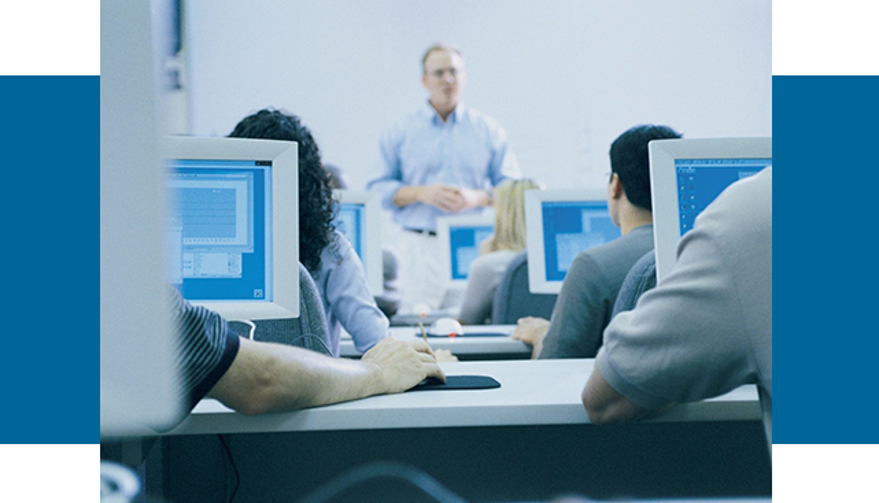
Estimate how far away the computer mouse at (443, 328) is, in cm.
232.6
